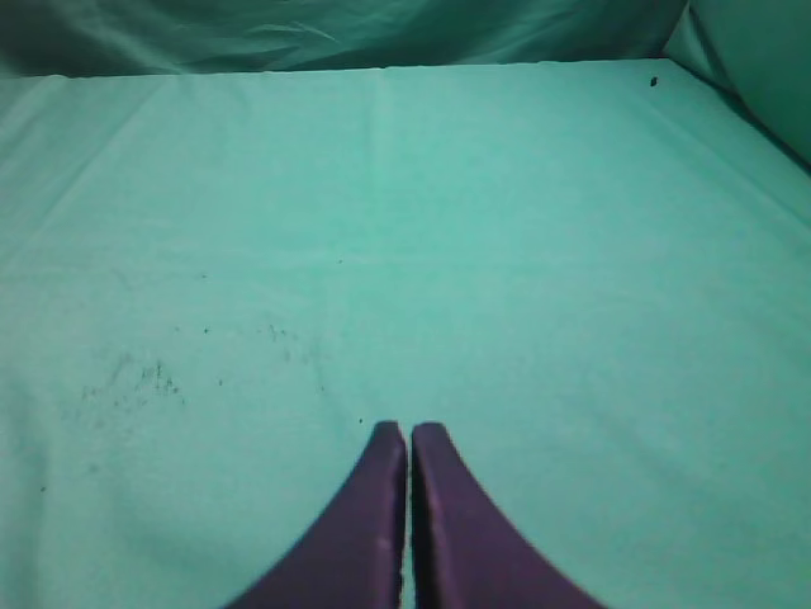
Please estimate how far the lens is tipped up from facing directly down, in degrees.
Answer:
50 degrees
